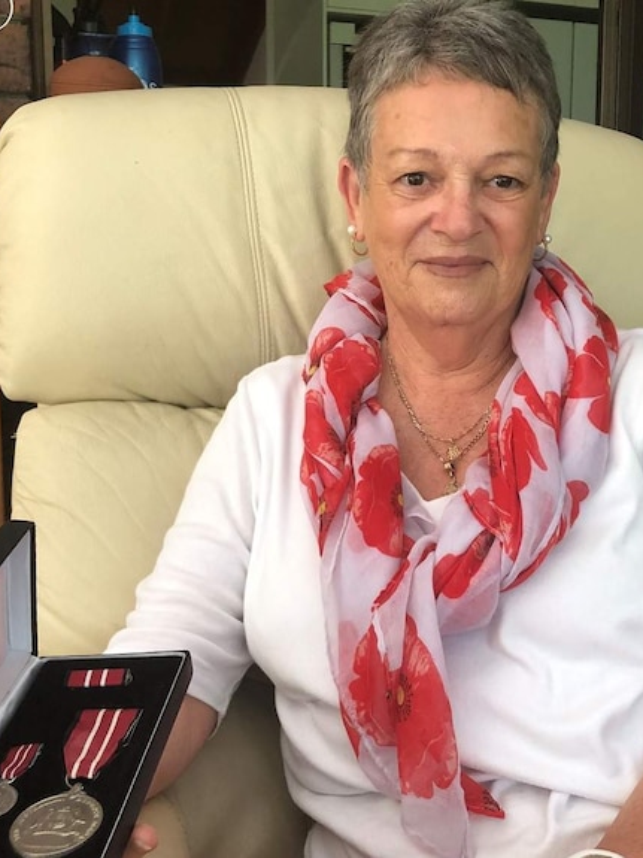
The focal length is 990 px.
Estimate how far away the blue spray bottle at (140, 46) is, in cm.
176.4
